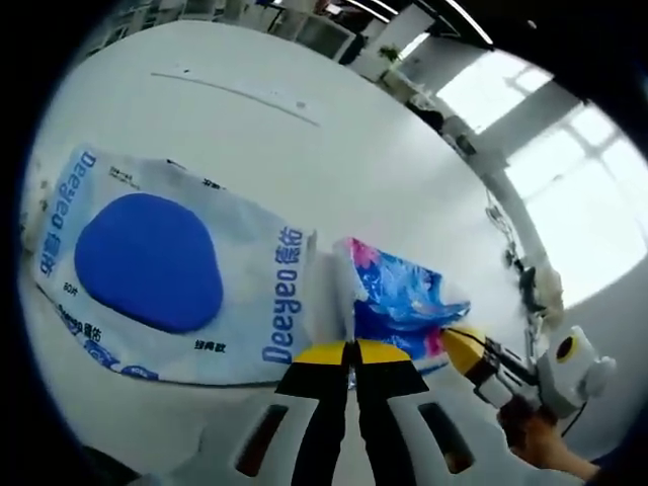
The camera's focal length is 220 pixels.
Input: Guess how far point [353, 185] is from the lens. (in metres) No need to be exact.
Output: The depth is 0.23 m.
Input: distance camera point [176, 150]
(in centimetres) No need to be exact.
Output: I'd estimate 12 cm.
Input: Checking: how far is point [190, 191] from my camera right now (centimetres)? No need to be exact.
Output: It's roughly 11 cm from the lens.
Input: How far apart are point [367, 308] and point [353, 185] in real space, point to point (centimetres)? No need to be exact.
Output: Best guess: 15 cm.
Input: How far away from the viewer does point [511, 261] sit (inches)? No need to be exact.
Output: About 23 in from the camera.
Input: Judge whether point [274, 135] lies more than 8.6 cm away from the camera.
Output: Yes.
